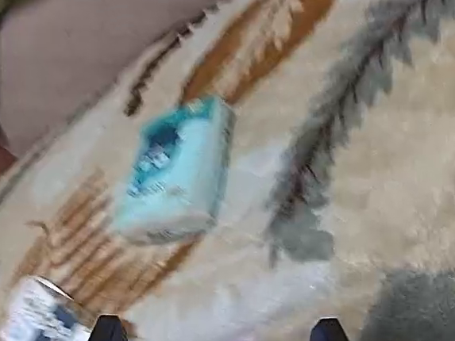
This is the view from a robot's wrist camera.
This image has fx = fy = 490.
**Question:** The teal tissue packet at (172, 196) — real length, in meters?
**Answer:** roughly 0.080 meters

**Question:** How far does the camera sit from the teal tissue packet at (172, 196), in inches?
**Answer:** roughly 9.1 inches

